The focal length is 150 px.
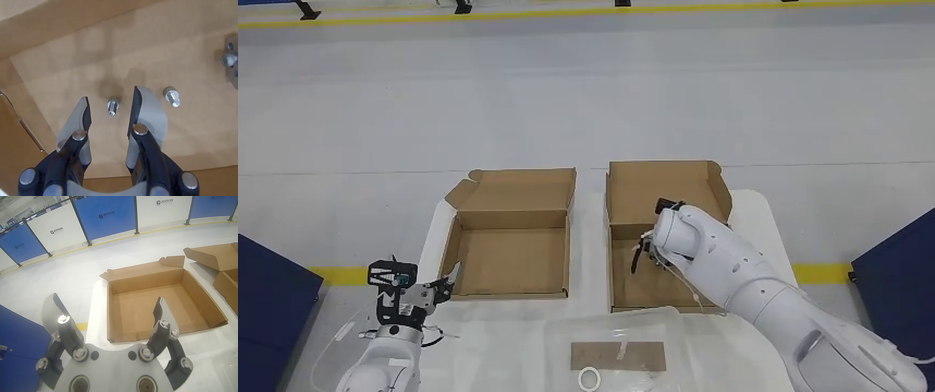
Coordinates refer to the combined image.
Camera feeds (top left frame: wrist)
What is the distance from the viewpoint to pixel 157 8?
11.1 cm

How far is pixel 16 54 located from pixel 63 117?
0.267 feet

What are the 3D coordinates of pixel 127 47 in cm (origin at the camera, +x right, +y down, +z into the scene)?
(0.9, -4.4, 12.5)

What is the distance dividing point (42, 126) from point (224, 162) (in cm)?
22.6

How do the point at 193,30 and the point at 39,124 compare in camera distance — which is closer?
the point at 193,30

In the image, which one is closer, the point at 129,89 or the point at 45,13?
the point at 45,13

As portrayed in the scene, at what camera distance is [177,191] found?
0.220ft

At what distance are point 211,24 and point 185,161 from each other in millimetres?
153

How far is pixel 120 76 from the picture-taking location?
137mm

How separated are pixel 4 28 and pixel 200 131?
188 mm

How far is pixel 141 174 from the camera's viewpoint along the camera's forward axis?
0.073 meters

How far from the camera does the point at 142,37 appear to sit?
4.75 inches

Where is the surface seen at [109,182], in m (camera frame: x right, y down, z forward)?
(-0.010, 0.121, 0.205)

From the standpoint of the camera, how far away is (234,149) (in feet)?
0.563

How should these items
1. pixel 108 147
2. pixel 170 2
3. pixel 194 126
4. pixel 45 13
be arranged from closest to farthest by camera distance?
pixel 45 13 < pixel 170 2 < pixel 194 126 < pixel 108 147

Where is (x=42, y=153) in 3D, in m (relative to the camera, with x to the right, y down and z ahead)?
(-0.101, 0.075, 0.186)

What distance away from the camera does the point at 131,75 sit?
0.447ft

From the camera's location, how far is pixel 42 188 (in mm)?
65

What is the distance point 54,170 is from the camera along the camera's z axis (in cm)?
6.5

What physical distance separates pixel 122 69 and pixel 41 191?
10.8 cm

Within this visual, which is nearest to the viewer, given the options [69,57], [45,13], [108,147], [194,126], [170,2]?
[45,13]

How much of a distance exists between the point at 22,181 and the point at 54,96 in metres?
0.098
